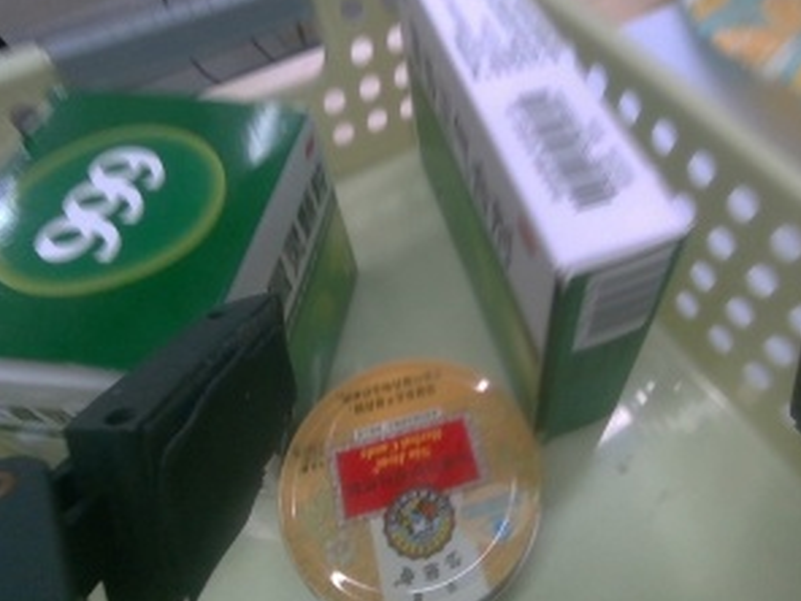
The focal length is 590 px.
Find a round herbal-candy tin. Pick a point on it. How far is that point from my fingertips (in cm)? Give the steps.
Where the fingertips would meet: pixel (532, 320), depth ~ 11.4 cm
Round herbal-candy tin: pixel (412, 464), depth ~ 15.7 cm
Ahead = object depth - fingertip depth = 15.7 - 11.4 = 4.3 cm
Right of the fingertips ~ -2.8 cm
Down from the fingertips ~ 4.1 cm
Total distance = sqrt(ahead**2 + right**2 + down**2) = sqrt(4.3**2 + (-2.8)**2 + 4.1**2) = 6.6 cm
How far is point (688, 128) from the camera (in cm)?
15.6
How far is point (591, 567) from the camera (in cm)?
16.6
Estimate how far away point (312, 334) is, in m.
0.18
